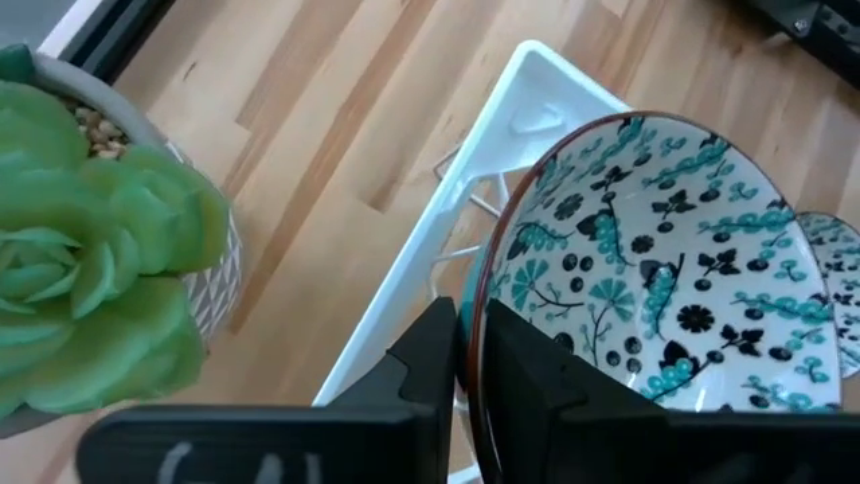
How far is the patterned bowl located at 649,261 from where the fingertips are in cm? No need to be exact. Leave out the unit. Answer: 8
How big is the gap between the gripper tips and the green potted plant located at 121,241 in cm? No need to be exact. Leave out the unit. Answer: 10
